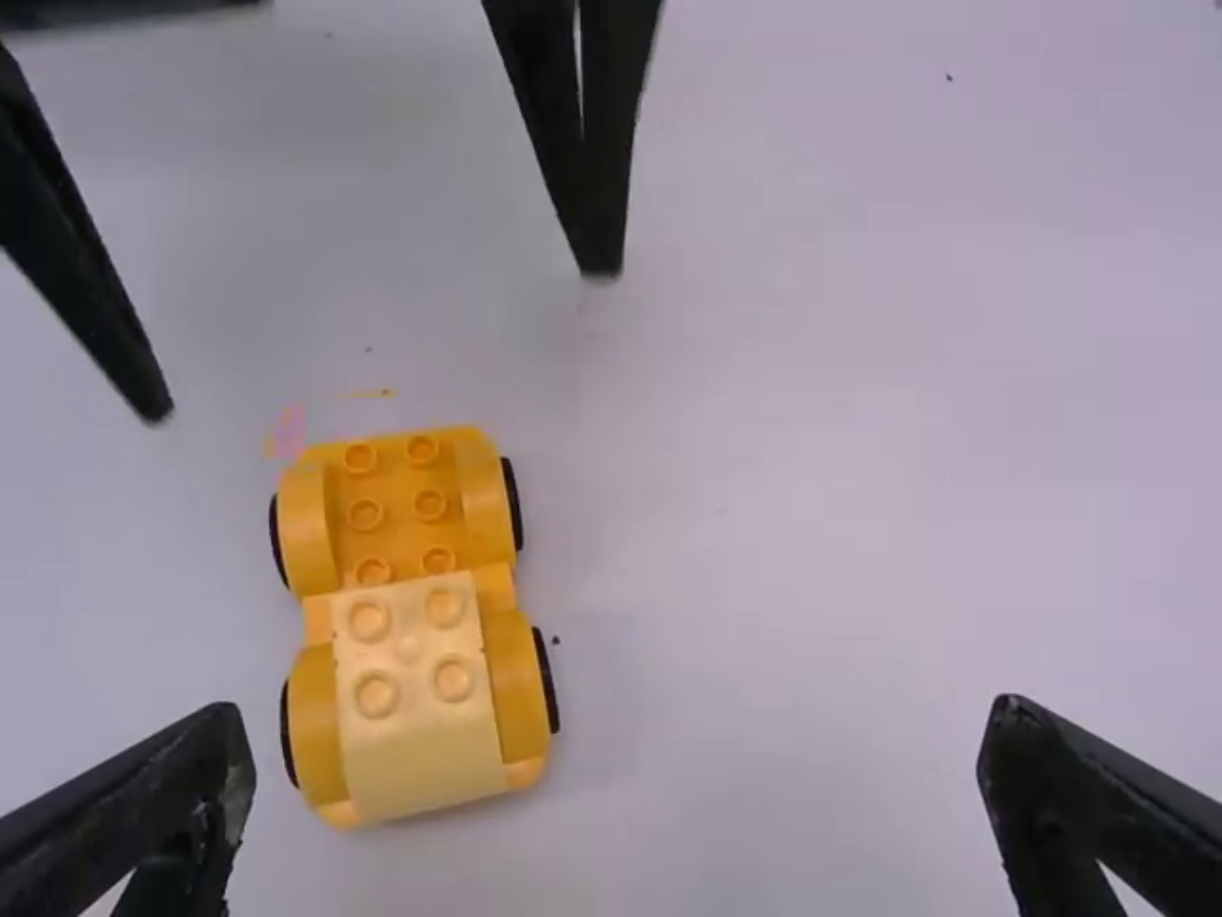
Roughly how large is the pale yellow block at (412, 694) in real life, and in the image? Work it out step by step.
Actual span ≈ 5.0 cm
Endpoints: (394, 582), (431, 808)
Span in the image = √((431 − 394)² + (808 − 582)²) = 229 px
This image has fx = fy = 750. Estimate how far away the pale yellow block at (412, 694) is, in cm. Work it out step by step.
Depth = focal length × actual span ÷ span in the image = 750 × 5.0 ÷ 229 = 16.4 cm
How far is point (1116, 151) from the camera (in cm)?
32.3
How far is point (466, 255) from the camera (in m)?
0.257
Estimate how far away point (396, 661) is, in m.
0.158
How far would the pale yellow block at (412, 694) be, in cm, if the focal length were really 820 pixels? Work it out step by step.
Depth = focal length × actual span ÷ span in the image = 820 × 5.0 ÷ 229 = 17.9 cm
